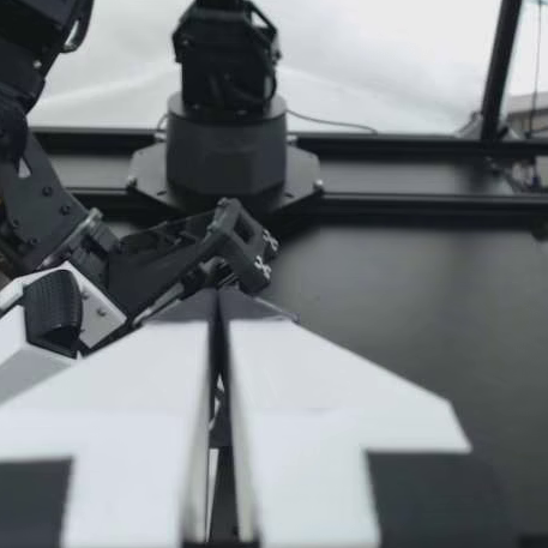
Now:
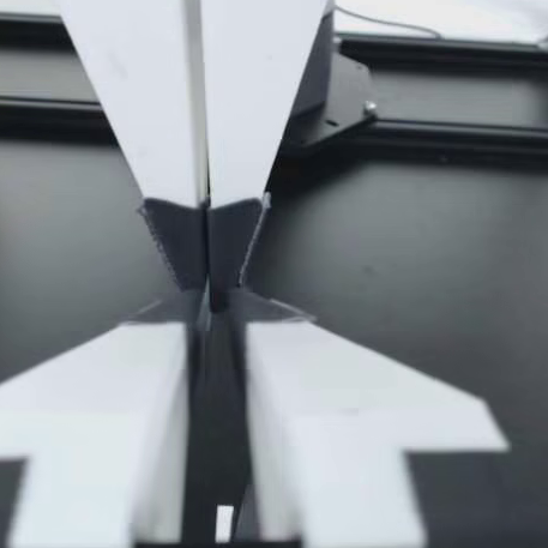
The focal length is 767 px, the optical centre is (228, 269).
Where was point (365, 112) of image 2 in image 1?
[314, 187]
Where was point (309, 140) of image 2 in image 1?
[272, 208]
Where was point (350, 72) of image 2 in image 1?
[303, 159]
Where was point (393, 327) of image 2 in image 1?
[344, 337]
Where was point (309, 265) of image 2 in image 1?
[278, 299]
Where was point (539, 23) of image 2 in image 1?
[454, 118]
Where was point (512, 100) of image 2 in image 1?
[435, 176]
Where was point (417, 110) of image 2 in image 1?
[359, 187]
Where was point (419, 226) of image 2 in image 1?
[362, 268]
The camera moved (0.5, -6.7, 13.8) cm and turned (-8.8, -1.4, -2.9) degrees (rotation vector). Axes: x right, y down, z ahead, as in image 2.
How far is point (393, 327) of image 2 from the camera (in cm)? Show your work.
Same point in image 1: (344, 337)
Lens distortion: small
Corrected for the turn = (344, 337) rotated by (8.8, 1.4, 2.9) degrees = (362, 225)
Disparity in y = 225 - 327 = -102 px
Pixels from centre = 225 - 269 = -44 px
Depth = (focal length * move down - pixels from centre * move ahead) / disparity = (767 * (-6.7) - (-44) * 13.8) / (-102) = (-5138.9 - (-607.2)) / (-102) = -4531.7 / (-102) = 44.4 cm
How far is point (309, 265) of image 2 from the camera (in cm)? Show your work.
Same point in image 1: (278, 299)
Lens distortion: small
Corrected for the turn = (278, 299) rotated by (8.8, 1.4, 2.9) degrees = (299, 184)
Disparity in y = 184 - 265 = -81 px
Pixels from centre = 184 - 269 = -85 px
Depth = (focal length * move down - pixels from centre * move ahead) / disparity = (767 * (-6.7) - (-85) * 13.8) / (-81) = (-5138.9 - (-1173)) / (-81) = -3965.9 / (-81) = 49.0 cm
